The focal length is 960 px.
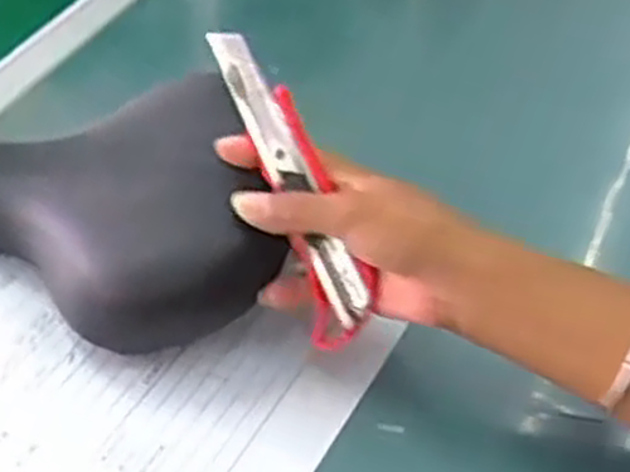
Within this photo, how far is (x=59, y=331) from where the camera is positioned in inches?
20.39

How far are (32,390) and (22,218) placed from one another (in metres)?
0.101

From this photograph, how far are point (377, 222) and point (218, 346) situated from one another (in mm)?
120

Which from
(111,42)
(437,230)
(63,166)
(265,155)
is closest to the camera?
(437,230)

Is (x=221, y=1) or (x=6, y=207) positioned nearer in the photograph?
(x=6, y=207)

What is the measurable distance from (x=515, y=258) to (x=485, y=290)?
0.066ft

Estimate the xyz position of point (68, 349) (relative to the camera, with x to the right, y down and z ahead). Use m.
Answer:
(-0.133, 0.061, 0.512)

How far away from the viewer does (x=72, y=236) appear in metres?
0.513

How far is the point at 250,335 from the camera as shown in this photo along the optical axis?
51.6 cm

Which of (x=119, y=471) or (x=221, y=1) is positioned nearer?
(x=119, y=471)

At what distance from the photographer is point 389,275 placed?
47.1cm

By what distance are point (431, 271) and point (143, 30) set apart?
1.213ft

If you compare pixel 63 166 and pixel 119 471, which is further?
pixel 63 166

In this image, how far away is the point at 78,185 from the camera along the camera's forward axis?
535 millimetres

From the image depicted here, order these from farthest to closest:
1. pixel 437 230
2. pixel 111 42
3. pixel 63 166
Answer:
pixel 111 42
pixel 63 166
pixel 437 230

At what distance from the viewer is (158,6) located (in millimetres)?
730

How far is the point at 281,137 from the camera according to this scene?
1.599 feet

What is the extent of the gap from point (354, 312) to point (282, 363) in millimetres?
51

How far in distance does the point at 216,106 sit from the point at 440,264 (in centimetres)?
16.8

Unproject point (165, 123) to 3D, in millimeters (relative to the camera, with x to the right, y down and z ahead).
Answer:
(-86, -65, 553)

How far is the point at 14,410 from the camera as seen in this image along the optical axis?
486 mm

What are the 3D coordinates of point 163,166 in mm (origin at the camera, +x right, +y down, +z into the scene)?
(-84, -38, 530)

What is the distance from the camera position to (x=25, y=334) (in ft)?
1.711
